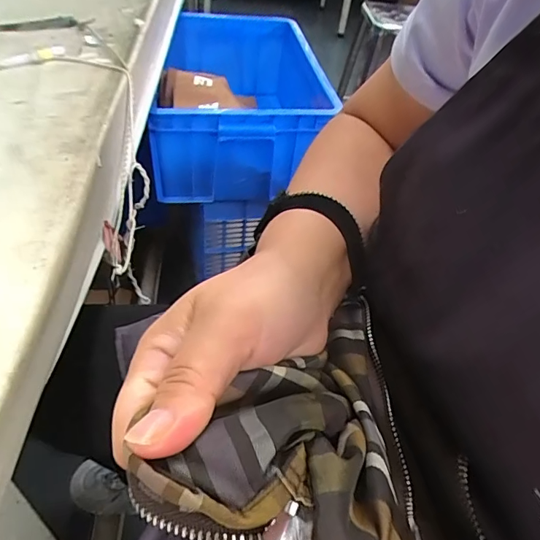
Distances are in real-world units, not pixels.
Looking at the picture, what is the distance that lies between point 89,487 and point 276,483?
763 mm

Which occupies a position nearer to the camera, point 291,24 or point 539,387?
point 539,387

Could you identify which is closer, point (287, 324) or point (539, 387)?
point (539, 387)

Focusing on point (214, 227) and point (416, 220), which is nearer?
point (416, 220)

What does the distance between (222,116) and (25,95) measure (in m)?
0.402

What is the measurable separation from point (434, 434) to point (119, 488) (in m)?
0.667

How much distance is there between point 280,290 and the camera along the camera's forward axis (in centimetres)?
18.1

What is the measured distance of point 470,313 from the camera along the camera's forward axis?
0.173 m

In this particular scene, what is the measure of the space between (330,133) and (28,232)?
0.238m

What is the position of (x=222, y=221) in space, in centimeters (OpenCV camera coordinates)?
(-10.9, -11.2, 105.7)

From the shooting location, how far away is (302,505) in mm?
142

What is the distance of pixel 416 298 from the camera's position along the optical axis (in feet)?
0.651

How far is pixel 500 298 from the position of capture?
16.4 centimetres

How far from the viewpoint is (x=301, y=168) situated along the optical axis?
336 millimetres

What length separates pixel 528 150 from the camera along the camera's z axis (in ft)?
0.562

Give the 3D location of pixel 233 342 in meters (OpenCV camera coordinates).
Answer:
(-0.013, 0.026, 0.166)

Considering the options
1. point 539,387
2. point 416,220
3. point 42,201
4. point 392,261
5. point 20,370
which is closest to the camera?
point 539,387

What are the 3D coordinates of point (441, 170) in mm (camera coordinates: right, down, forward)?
(72, -42, 194)

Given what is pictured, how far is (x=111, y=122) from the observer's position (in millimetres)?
466

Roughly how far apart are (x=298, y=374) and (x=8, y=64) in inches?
23.22

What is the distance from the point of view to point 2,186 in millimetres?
369

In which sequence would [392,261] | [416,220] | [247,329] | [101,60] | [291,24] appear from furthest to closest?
[291,24], [101,60], [392,261], [416,220], [247,329]

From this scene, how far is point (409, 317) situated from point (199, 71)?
3.790 feet
